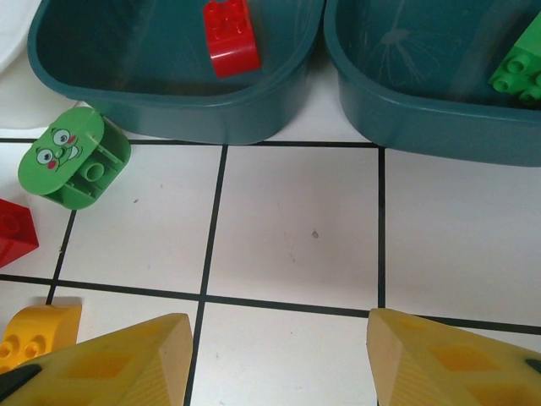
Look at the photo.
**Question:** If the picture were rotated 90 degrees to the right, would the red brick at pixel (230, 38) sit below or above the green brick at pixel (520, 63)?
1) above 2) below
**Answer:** 1)

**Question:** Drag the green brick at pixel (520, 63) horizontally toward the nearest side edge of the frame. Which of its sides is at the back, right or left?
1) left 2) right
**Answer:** 1)

